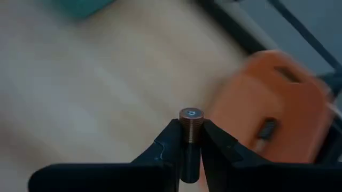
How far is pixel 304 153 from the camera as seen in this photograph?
0.569 ft

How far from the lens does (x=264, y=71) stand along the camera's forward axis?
204 mm

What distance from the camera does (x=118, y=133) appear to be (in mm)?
200

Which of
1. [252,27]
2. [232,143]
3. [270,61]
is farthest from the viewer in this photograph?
[252,27]

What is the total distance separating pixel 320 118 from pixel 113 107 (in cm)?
22.6

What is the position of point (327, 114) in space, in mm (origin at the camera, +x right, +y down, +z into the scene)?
(164, 19, 182)

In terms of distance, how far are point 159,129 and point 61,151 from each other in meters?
0.110

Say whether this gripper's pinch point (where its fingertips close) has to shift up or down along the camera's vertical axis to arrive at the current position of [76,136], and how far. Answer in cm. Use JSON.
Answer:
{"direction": "down", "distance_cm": 2.6}

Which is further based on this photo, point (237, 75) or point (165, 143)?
point (237, 75)

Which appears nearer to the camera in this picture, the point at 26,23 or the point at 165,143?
the point at 165,143

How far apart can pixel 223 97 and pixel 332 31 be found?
1457 mm

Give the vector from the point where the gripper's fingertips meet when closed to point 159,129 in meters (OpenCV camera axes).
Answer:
(-0.025, 0.020, 0.099)

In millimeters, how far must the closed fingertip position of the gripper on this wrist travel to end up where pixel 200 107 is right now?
112

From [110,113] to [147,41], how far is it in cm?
9.7

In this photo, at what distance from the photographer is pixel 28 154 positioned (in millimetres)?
183

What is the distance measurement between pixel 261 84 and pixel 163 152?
20.8cm

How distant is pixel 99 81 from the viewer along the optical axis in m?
0.201

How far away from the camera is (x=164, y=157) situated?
61 millimetres

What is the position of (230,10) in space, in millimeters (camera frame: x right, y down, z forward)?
(76, -113, 225)

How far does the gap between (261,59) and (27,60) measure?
0.256 m

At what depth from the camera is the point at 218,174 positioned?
0.230ft

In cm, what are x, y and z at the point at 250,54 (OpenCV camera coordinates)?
(10.4, -5.7, 23.2)

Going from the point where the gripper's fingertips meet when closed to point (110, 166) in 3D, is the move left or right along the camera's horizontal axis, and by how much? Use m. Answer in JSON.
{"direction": "left", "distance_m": 0.023}

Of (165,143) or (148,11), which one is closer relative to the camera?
(165,143)

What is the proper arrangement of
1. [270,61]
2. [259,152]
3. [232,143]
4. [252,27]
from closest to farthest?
[232,143]
[270,61]
[259,152]
[252,27]

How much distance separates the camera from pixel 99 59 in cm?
20.4

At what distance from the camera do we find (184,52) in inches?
8.74
